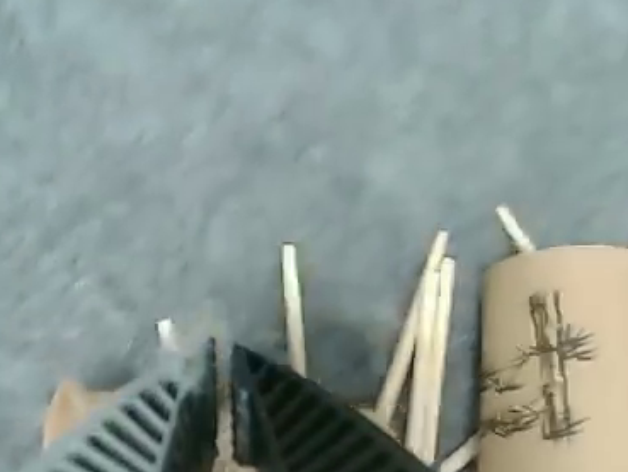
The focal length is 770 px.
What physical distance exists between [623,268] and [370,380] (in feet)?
0.33

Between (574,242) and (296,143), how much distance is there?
0.409ft

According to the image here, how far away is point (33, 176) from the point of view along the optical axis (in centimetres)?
22.3

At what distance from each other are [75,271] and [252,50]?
0.313 feet

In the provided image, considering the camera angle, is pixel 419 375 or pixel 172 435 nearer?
pixel 172 435

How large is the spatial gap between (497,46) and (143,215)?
159 mm

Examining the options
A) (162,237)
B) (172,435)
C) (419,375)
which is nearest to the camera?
(172,435)

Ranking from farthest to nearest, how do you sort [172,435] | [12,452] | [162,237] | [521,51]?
[521,51]
[162,237]
[12,452]
[172,435]

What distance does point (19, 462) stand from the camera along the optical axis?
21.3 cm

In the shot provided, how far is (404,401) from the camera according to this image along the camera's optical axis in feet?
0.88

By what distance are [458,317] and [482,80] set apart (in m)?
0.09

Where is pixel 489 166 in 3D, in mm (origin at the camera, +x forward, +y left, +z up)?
(299, -67, 27)

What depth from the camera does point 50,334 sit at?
0.22 metres

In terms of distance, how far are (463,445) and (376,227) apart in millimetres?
84

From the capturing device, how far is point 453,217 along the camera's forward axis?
28.8 centimetres

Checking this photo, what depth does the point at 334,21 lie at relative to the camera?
0.28 meters

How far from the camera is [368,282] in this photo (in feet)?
0.88

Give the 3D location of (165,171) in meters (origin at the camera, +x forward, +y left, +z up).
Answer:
(0.241, 0.047, 0.020)

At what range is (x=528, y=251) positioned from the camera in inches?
11.79

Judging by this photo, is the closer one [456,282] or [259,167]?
[259,167]

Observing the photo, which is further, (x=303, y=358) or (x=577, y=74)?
(x=577, y=74)

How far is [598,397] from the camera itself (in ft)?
0.81

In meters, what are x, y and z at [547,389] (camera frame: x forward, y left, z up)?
(0.250, -0.075, -0.049)
